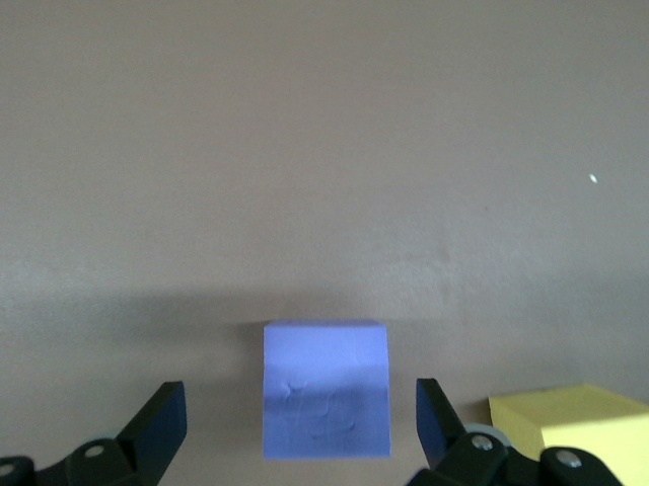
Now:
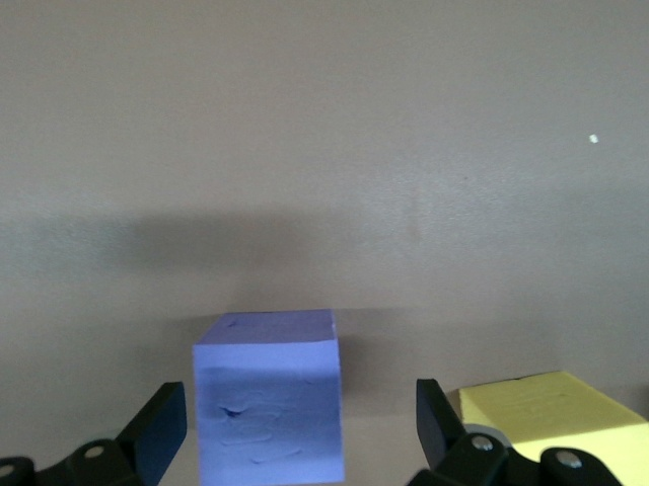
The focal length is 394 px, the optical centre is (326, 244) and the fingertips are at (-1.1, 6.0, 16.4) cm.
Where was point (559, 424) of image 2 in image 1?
[583, 419]
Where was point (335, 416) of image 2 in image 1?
[384, 396]
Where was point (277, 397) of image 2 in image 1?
[333, 376]
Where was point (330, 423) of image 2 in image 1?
[379, 402]
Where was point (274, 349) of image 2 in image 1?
[332, 333]
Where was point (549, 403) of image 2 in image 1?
[572, 404]
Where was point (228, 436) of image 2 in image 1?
[290, 411]
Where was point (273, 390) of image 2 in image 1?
[329, 369]
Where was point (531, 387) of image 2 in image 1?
[556, 394]
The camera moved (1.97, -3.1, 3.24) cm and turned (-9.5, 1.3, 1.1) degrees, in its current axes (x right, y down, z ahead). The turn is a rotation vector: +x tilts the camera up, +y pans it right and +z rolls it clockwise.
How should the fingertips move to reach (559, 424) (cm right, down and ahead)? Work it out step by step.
In image 1: (583, 419)
Lens distortion: small
With the camera's turn undone = (583, 419) rotated by (9.5, -1.3, -1.1) degrees = (559, 339)
Parallax in y = 339 - 424 = -85 px
Pixels from centre = 339 - 244 = 95 px
Depth = (focal length * move down - pixels from centre * move ahead) / parallax = (394 * (-3.1) - 95 * 3.24) / (-85) = (-1221.4 - 307.8) / (-85) = -1529.2 / (-85) = 18.0 cm
Right of the camera: about 10.8 cm
Down from the camera: about 8.4 cm
Offset = (right, down, depth) - fingertips = (10.8, 8.4, 18.0) - (-1.1, 6.0, 16.4) = (11.9, 2.4, 1.6) cm
Would the fingertips close on that exact spot? no
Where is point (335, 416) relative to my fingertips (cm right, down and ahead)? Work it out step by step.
In image 1: (384, 396)
Lens distortion: small
With the camera's turn undone = (384, 396) rotated by (9.5, -1.3, -1.1) degrees = (375, 324)
Parallax in y = 324 - 416 = -92 px
Pixels from centre = 324 - 244 = 80 px
Depth = (focal length * move down - pixels from centre * move ahead) / parallax = (394 * (-3.1) - 80 * 3.24) / (-92) = (-1221.4 - 259.2) / (-92) = -1480.6 / (-92) = 16.1 cm
Right of the camera = (x - centre x) * depth / focal length = (335 - 326) * 16.1 / 394 = 0.4 cm
Down from the camera = (y - centre y) * depth / focal length = (416 - 244) * 16.1 / 394 = 7.0 cm
Offset = (right, down, depth) - fingertips = (0.4, 7.0, 16.1) - (-1.1, 6.0, 16.4) = (1.5, 1.0, -0.3) cm
Would the fingertips close on that exact spot? maybe
